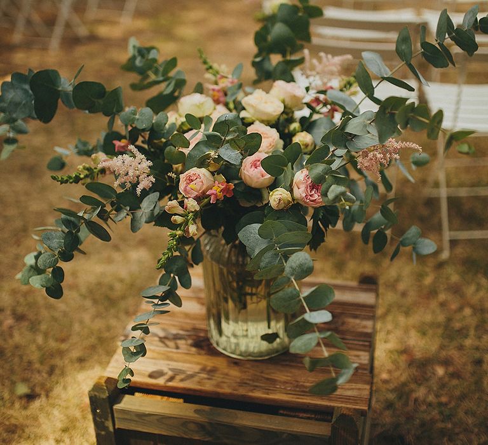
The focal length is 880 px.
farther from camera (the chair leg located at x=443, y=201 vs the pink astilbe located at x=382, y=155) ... the chair leg
